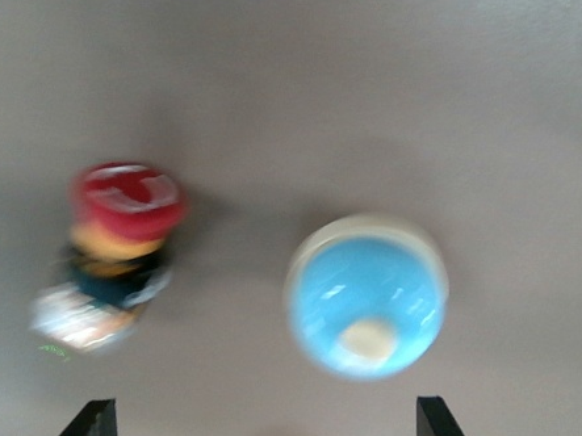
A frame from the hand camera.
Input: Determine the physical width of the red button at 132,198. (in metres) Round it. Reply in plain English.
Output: The real-world width of the red button at 132,198 is close to 0.04 metres.
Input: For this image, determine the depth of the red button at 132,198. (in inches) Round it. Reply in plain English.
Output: The red button at 132,198 is at a depth of 7 inches.
